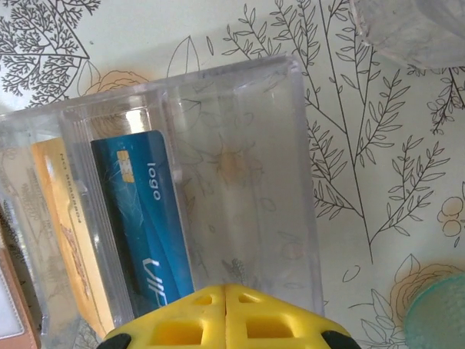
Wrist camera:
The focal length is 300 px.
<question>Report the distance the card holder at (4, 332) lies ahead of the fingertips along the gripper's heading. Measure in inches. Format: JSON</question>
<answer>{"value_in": 1.5}</answer>
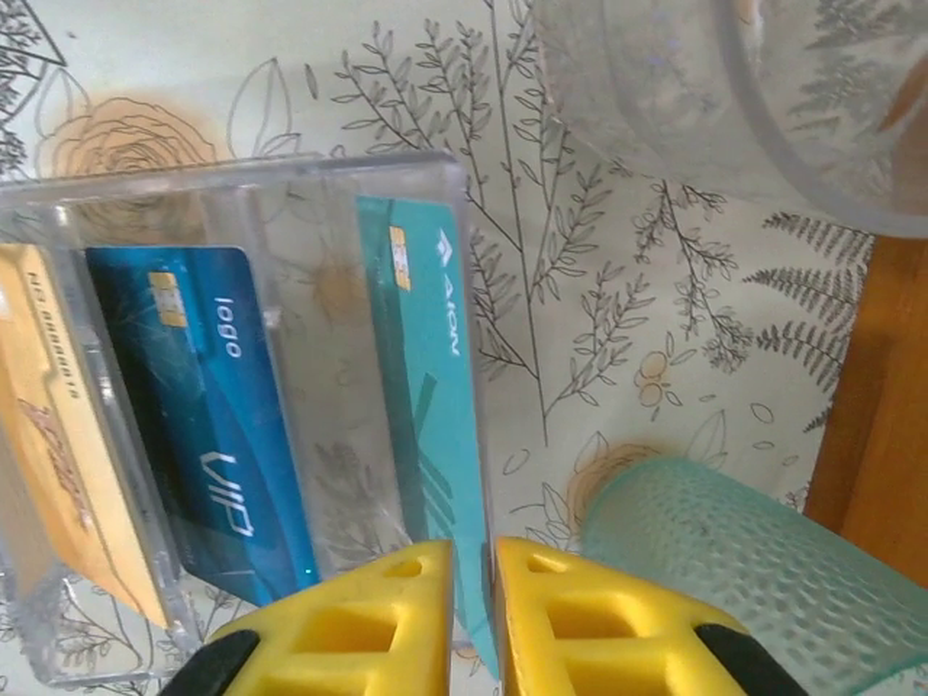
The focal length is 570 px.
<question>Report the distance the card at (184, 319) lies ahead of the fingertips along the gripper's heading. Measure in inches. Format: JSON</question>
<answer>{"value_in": 1.2}</answer>
